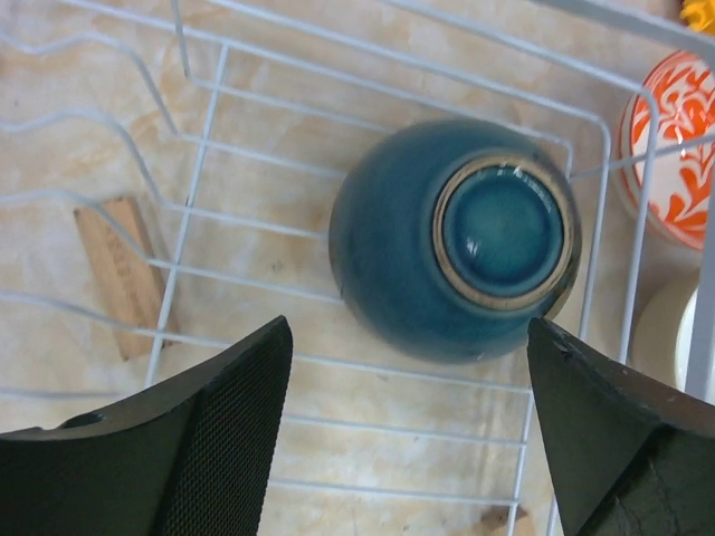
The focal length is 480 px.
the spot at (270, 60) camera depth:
10.6 inches.
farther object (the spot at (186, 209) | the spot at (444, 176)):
The spot at (186, 209).
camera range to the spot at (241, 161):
10.4 inches.
